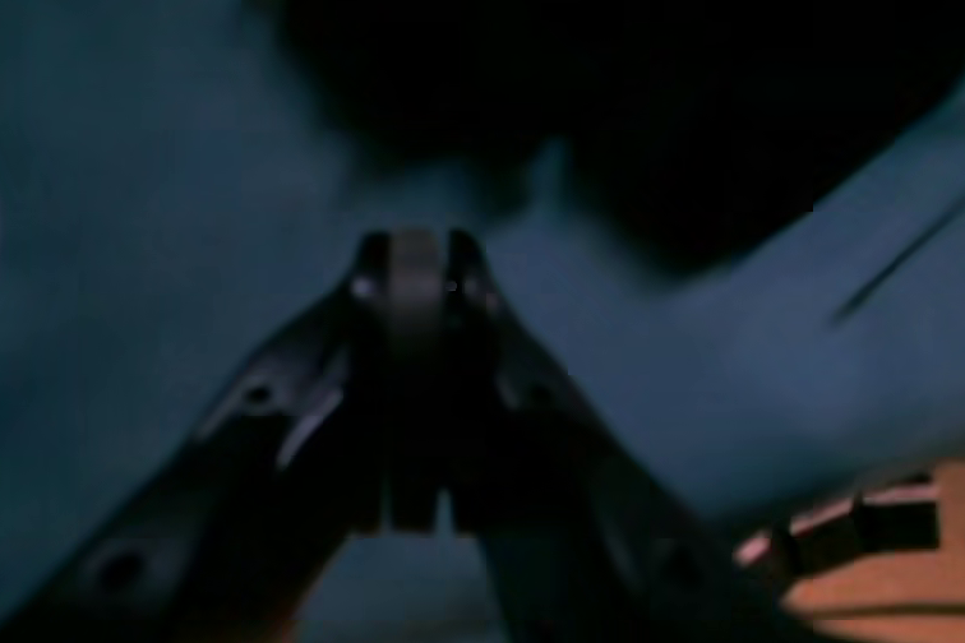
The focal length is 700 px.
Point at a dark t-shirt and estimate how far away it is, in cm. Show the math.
Pixel: (673, 51)
Endpoints: (317, 81), (957, 81)
Apparent span = 957 − 317 = 640 px
Real span ≈ 26.7 cm
Depth = focal length × real span ÷ apparent span = 700 × 26.7 ÷ 640 = 29.2 cm
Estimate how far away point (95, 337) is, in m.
0.233
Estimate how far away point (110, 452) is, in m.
0.225
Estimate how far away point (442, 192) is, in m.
0.256
